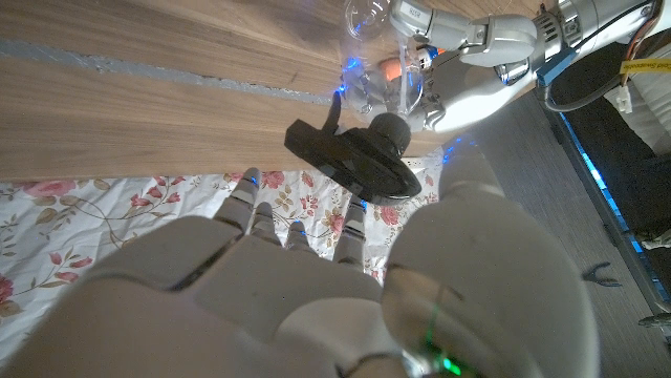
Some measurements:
In this image, which is closer: the spot at pixel (182, 210) or the spot at pixel (77, 156)? Answer in a sentence.
That would be the spot at pixel (77, 156).
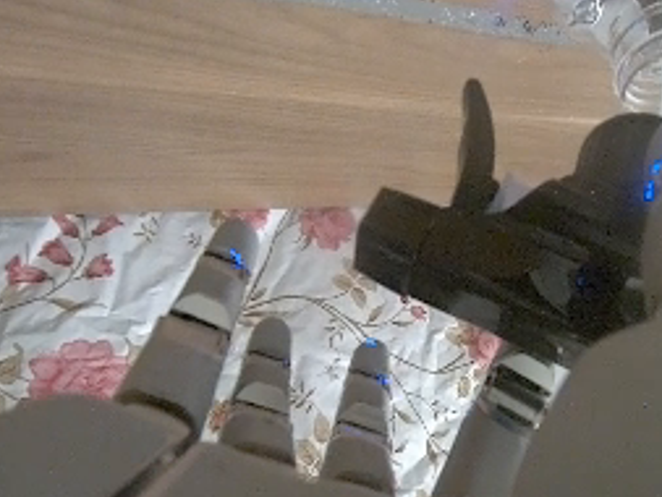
In this image, which is closer: the spot at pixel (82, 312) or the spot at pixel (451, 40)? Answer in a sentence.
That would be the spot at pixel (451, 40).
